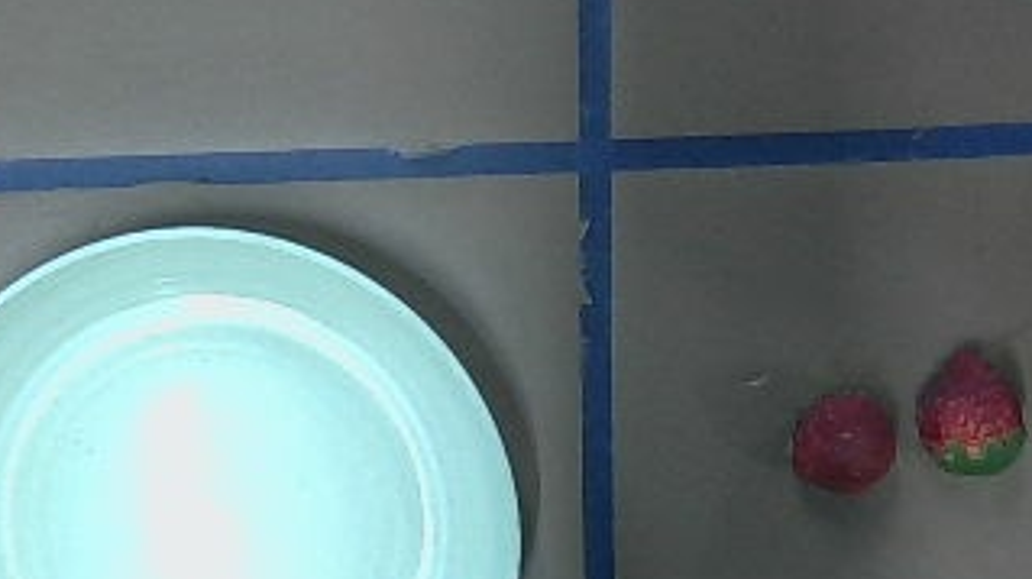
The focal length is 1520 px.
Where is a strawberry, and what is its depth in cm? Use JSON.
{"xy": [972, 412], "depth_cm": 45.6}
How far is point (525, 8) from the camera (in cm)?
45.9
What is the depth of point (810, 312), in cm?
47.7
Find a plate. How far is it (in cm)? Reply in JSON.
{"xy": [208, 519], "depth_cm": 48.6}
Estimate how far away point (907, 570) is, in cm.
49.4
